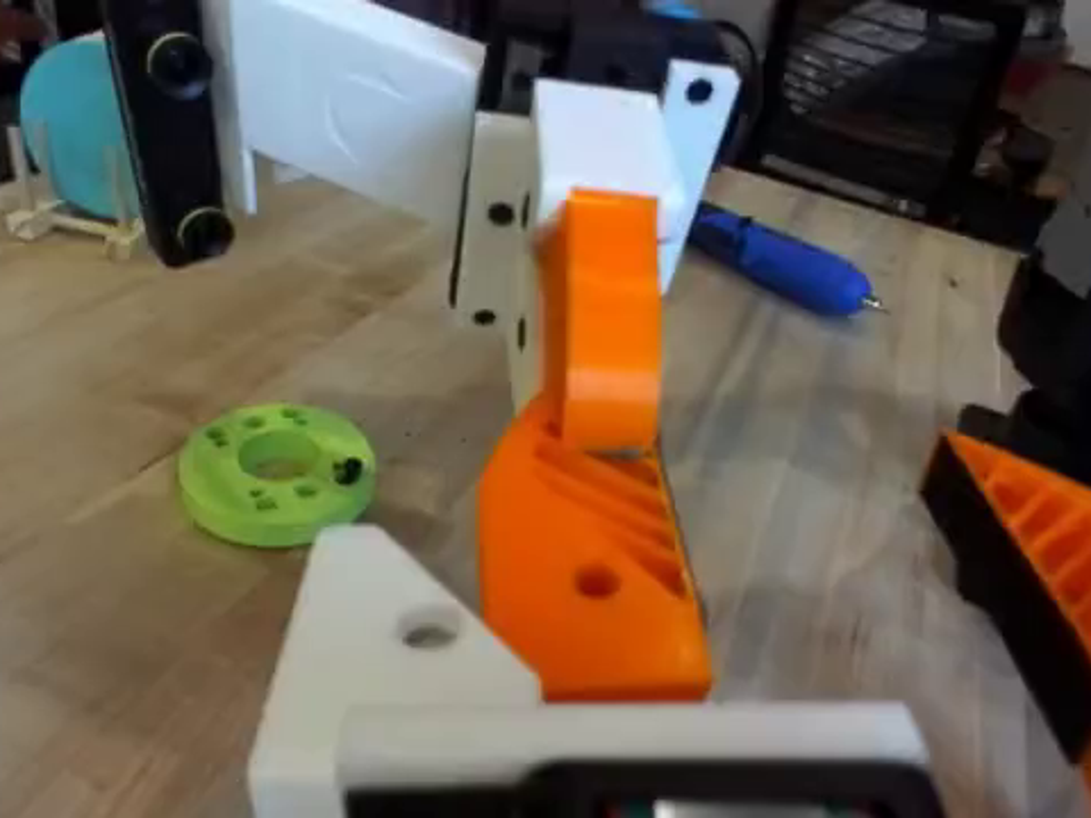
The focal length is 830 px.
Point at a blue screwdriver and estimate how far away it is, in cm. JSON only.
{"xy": [787, 264], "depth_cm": 66.3}
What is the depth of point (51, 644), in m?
0.316
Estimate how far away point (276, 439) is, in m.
0.412
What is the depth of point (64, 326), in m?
0.487
